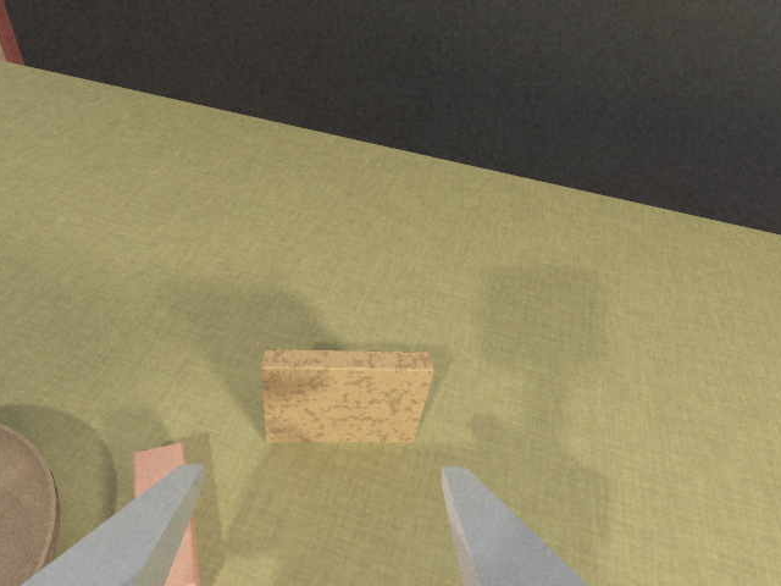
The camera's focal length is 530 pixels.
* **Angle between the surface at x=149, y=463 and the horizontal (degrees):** 0°
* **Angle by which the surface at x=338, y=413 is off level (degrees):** 90°
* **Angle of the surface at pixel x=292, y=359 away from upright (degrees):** 90°
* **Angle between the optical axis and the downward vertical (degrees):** 48°
